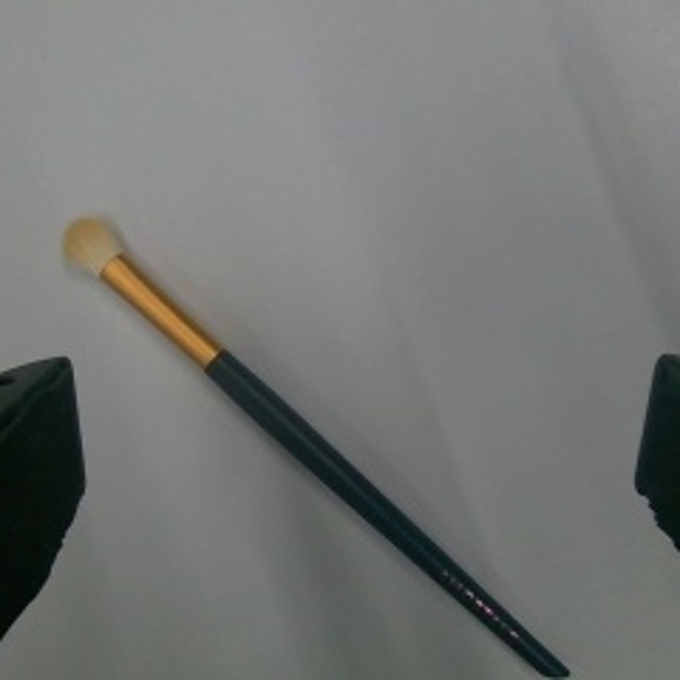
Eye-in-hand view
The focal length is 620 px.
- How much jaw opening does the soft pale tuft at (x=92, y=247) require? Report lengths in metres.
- 0.011 metres
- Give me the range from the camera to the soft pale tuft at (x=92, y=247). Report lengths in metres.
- 0.145 metres
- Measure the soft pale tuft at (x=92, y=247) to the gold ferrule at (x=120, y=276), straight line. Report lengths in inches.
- 0.4 inches
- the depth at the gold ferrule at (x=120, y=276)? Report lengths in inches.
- 5.7 inches
